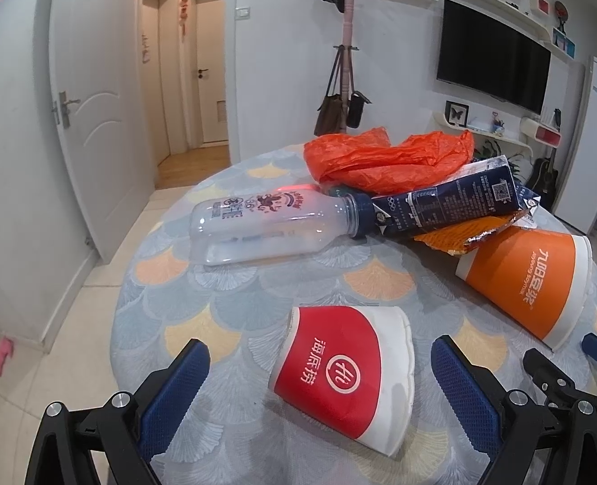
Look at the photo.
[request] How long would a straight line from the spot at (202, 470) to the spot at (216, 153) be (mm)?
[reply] About 3114 mm apart.
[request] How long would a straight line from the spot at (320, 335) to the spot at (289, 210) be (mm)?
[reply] About 119 mm apart.
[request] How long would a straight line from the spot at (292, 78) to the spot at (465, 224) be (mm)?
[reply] About 1671 mm apart.
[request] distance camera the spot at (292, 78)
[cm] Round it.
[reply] Its depth is about 150 cm.
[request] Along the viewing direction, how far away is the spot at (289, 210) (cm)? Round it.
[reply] Its depth is about 22 cm.
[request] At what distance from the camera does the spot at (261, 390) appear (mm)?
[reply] The depth is 148 mm.
